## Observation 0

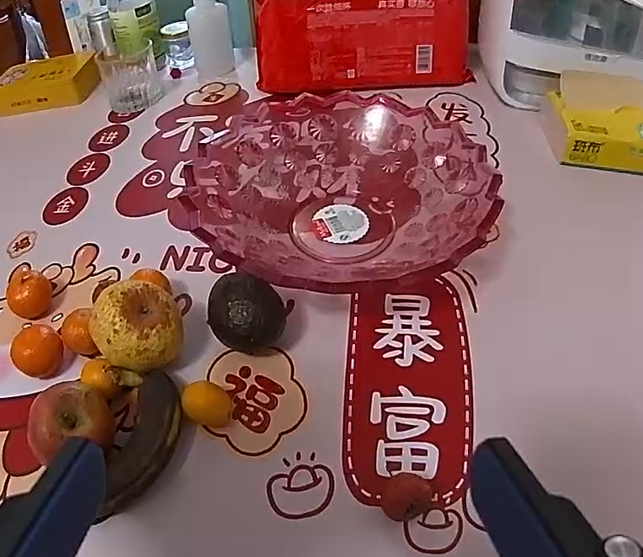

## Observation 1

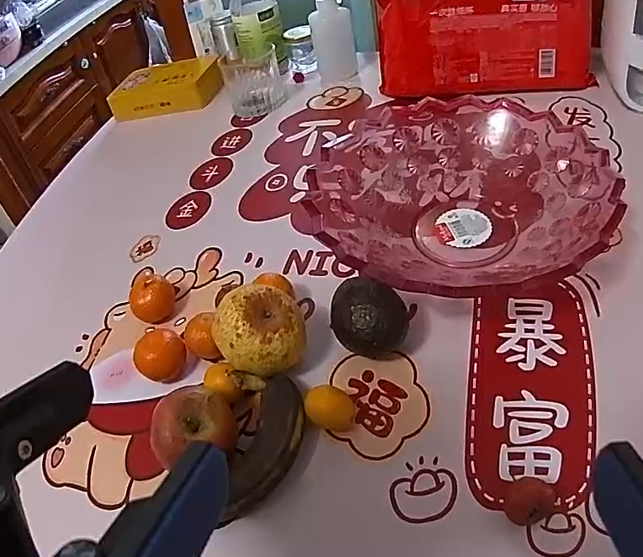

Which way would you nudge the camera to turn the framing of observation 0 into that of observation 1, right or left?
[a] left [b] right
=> [a]
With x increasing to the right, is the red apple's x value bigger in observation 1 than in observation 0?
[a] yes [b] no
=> [a]
